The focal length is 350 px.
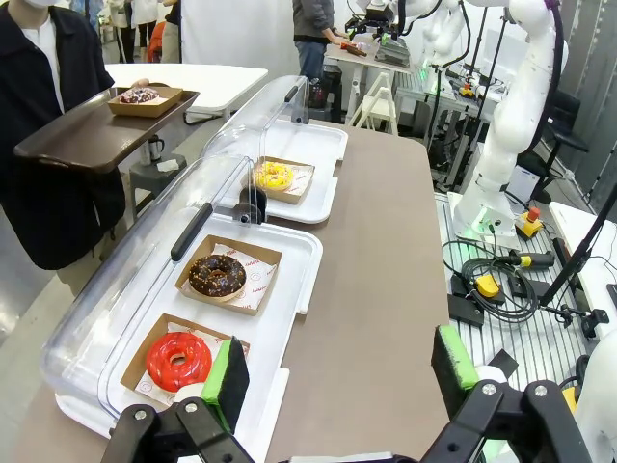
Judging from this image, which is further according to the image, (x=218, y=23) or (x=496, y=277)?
(x=218, y=23)

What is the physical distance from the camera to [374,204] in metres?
0.79

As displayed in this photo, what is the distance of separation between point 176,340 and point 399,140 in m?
0.90

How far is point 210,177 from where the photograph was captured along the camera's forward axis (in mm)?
497

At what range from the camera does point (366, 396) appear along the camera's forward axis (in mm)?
454

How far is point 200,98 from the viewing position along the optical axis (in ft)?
4.10

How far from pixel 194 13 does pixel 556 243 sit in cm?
293.0

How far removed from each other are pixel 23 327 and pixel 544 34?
232.3 centimetres

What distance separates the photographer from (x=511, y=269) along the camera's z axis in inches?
34.00

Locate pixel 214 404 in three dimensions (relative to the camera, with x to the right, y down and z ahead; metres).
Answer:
(-0.032, 0.057, 0.107)

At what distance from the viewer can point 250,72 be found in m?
1.54

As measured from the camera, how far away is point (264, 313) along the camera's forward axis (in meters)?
0.53

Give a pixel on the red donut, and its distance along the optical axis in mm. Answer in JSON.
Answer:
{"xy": [178, 360], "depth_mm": 438}

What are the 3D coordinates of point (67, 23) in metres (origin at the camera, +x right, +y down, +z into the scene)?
(-0.516, -0.456, 0.518)

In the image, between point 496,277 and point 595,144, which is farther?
point 595,144

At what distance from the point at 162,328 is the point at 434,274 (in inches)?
19.50

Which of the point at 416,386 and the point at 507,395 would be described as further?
the point at 416,386

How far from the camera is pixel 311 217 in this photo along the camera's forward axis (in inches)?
26.99
